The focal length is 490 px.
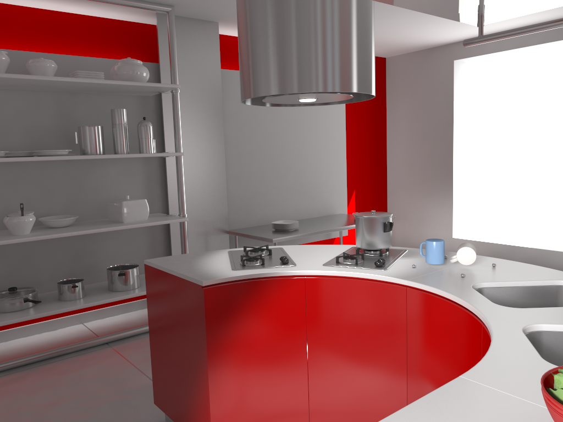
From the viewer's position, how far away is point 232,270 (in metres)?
2.22

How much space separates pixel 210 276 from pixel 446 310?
0.98 metres

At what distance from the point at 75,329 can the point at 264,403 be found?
2.46 m

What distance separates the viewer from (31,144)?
142 inches

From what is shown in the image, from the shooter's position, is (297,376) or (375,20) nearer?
(297,376)

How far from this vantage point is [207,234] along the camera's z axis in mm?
4513

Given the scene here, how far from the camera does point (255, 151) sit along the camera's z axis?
4.87m

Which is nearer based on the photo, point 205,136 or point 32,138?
point 32,138

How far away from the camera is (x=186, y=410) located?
230 cm

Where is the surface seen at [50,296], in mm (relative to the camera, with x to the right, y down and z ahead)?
(-1694, 631, 3573)

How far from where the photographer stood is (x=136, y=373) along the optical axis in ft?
10.5

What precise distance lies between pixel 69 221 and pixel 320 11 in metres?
2.42

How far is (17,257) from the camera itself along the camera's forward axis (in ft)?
11.8

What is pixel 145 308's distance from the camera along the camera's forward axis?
456 cm

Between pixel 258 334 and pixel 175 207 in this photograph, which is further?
pixel 175 207

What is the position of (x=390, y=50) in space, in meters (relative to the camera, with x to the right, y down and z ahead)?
(1.34, -1.97, 6.00)

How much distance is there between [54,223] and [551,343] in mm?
3136

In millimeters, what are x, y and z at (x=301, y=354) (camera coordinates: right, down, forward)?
(91, 653, 2215)

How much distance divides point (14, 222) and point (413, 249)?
2498 mm

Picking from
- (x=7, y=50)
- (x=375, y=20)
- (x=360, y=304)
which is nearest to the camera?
(x=360, y=304)

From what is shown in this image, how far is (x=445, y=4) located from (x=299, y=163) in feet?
14.7

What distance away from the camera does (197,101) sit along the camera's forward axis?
4.35 metres

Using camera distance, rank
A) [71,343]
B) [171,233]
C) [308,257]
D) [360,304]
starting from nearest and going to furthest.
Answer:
[360,304]
[308,257]
[71,343]
[171,233]
